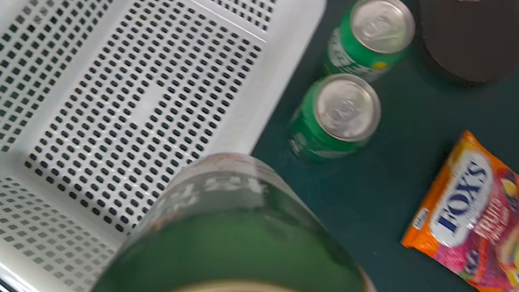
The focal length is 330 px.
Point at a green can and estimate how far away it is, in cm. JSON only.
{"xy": [337, 116], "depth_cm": 28.4}
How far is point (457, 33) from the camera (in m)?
0.41
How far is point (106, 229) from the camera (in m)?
0.36
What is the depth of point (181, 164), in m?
0.38
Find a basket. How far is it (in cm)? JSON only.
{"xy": [122, 68], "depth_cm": 41.0}
